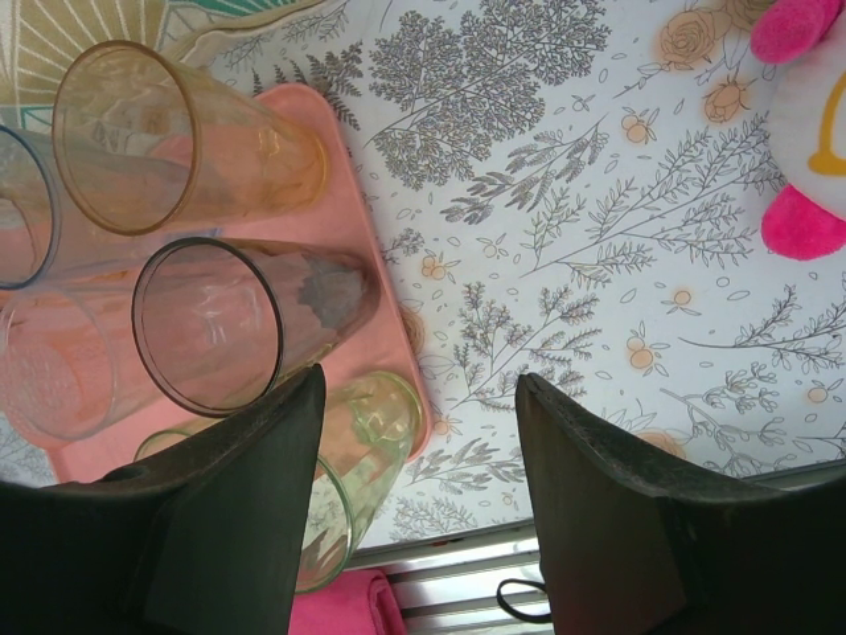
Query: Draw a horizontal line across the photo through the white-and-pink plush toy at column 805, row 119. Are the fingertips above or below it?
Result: The fingertips appear below the white-and-pink plush toy at column 805, row 119 in the photo.
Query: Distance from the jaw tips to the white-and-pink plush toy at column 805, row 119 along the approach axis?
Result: It's 12.8 cm.
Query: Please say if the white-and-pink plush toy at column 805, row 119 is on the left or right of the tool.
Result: Looks like right.
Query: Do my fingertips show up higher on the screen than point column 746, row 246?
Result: No.
